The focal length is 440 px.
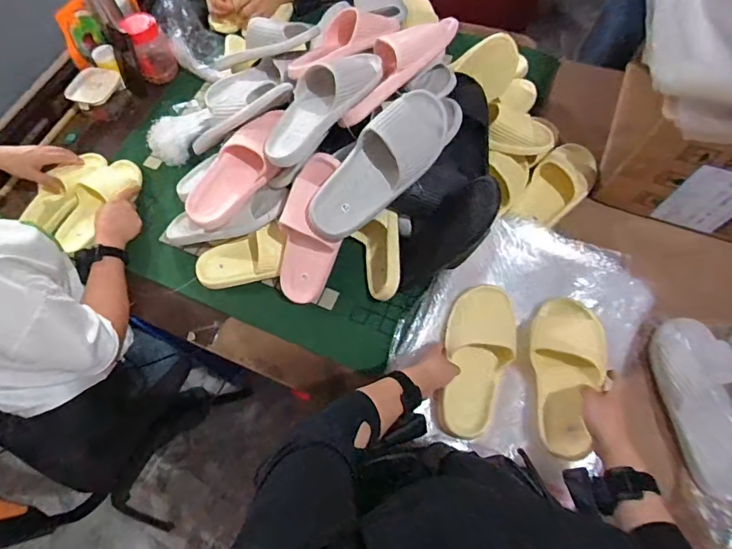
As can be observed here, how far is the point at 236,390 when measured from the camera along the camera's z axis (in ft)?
4.234

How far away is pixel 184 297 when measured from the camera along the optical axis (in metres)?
0.826

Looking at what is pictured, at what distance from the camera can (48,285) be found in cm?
64.2

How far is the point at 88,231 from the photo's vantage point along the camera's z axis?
0.864 m

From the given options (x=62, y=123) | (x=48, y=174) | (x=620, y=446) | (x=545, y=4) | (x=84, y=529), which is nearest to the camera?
(x=620, y=446)

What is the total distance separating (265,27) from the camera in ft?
2.634

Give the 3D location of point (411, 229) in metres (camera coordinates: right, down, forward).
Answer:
(0.079, -0.080, 0.797)

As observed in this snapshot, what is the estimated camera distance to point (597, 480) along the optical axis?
0.538 m

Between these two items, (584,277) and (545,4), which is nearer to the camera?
(584,277)

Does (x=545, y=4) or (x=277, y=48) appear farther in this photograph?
(x=545, y=4)

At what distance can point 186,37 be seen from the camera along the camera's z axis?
1.017 metres

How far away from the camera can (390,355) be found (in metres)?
0.753

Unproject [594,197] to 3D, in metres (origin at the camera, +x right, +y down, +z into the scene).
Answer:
(0.442, -0.151, 0.892)

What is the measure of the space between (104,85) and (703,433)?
1.290 metres

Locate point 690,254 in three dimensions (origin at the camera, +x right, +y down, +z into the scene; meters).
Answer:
(0.612, -0.037, 0.878)

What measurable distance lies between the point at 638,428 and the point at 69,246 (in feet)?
3.474

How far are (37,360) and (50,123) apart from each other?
1.959 ft

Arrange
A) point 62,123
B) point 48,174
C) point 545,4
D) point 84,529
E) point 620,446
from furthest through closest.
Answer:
point 545,4, point 84,529, point 62,123, point 48,174, point 620,446

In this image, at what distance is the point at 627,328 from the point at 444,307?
283 millimetres

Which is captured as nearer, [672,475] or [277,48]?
[672,475]

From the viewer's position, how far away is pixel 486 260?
0.777 m

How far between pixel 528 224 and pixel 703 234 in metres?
0.321

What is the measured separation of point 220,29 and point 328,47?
0.407 m
